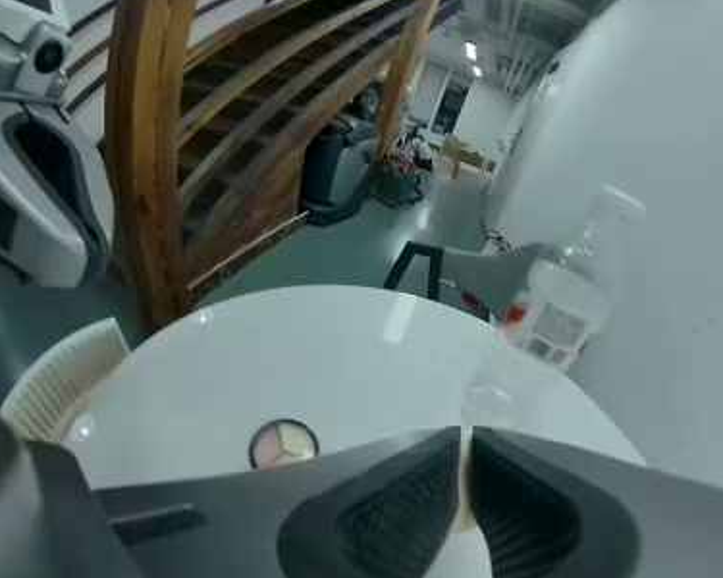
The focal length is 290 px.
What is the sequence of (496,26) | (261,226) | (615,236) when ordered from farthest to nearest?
(496,26) → (261,226) → (615,236)

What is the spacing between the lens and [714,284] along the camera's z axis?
0.21 m

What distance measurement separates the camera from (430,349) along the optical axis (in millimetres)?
320

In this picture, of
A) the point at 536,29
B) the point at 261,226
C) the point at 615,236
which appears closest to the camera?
the point at 615,236

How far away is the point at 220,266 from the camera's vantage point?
145.6 centimetres

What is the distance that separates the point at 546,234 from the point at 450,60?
12.265ft

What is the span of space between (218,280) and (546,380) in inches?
60.79

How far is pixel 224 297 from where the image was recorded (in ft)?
4.75

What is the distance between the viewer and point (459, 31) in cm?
303.9

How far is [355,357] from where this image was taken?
11.78 inches

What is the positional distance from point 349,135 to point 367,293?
1.75m

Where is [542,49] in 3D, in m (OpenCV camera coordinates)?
(1.960, -3.065, 2.509)

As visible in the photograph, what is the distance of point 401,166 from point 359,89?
0.84 meters

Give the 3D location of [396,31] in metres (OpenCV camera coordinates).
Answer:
(0.111, -2.030, 1.906)

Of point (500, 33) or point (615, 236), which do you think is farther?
point (500, 33)

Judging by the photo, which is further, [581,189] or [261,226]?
[261,226]

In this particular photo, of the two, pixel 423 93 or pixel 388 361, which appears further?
pixel 423 93

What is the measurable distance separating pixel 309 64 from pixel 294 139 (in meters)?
0.40

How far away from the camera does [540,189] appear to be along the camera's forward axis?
1.34 metres

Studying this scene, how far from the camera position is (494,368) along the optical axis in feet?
0.69

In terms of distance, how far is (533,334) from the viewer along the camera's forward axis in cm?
16.6

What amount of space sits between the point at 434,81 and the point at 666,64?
3.92 meters

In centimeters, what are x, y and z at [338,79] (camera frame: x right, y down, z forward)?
(-22.0, -126.0, 163.4)
